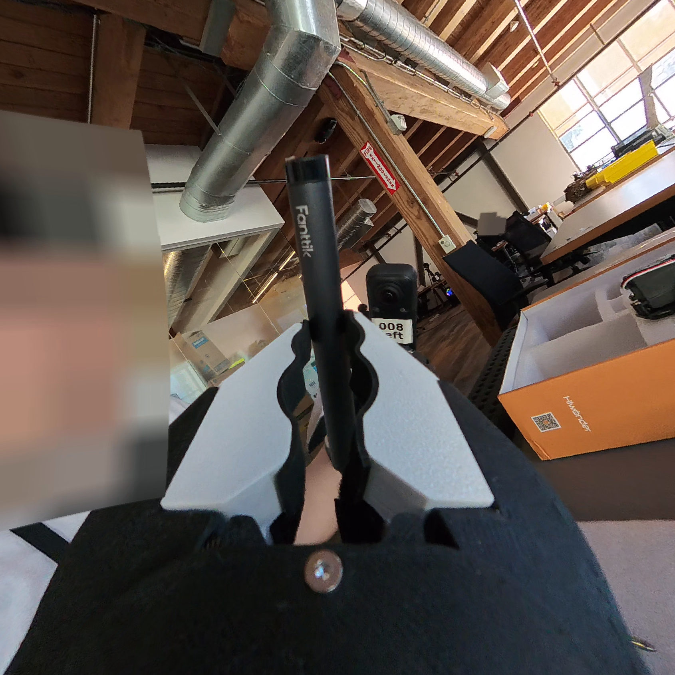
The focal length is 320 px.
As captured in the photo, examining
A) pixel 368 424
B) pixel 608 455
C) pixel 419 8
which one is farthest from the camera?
pixel 419 8

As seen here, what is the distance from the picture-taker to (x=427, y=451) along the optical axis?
0.074 m

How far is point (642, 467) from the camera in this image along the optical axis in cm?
27.4

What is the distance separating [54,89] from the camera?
2.126m

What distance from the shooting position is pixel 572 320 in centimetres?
54.4

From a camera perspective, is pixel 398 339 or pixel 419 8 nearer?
pixel 398 339

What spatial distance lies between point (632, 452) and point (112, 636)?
39.1 centimetres

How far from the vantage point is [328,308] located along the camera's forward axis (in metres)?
0.134

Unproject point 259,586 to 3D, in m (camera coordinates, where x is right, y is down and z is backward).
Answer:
(-0.012, 0.037, -0.047)

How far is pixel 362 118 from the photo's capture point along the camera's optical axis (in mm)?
2626

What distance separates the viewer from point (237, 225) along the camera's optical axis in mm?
3242

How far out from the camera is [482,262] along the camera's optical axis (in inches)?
81.79

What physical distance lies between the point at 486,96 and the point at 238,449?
6.480 m

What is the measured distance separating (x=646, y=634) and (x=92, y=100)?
337.3 centimetres

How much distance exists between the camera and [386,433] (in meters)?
0.078

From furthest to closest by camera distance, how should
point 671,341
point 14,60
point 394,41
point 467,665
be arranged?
point 394,41 > point 14,60 > point 671,341 > point 467,665

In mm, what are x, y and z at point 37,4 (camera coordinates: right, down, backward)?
(-1549, -1708, -1662)

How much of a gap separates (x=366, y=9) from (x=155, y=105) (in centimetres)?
179.3

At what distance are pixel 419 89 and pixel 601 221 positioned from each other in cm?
360.8

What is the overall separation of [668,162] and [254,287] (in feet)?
11.976

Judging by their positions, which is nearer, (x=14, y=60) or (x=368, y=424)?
(x=368, y=424)

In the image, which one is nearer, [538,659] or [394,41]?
[538,659]

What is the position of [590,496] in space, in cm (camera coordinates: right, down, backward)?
(21.3, 13.6, -27.6)
